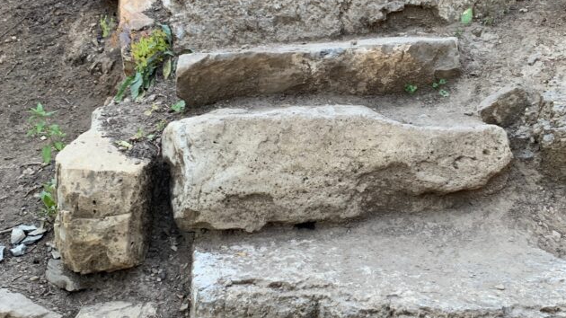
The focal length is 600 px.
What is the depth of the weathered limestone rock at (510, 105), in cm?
249.6
